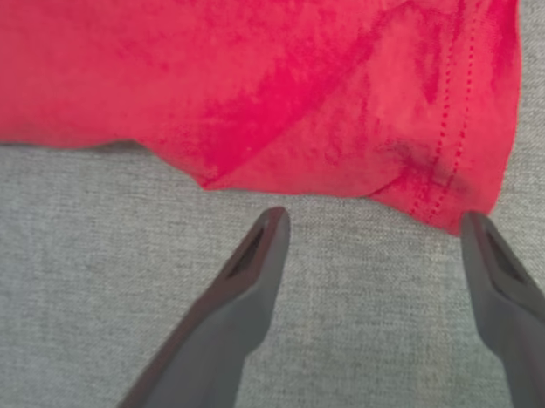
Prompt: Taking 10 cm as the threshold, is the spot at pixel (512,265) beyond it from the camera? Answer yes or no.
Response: No.

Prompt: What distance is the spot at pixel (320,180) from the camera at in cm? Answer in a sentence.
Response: The distance from the camera to the spot at pixel (320,180) is 12.4 cm.

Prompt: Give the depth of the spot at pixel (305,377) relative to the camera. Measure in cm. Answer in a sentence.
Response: The spot at pixel (305,377) sits 12.9 cm from the camera.

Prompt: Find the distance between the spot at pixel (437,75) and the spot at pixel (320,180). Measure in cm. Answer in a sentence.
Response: Measured point to point, the spot at pixel (437,75) and the spot at pixel (320,180) are 4.4 cm apart.

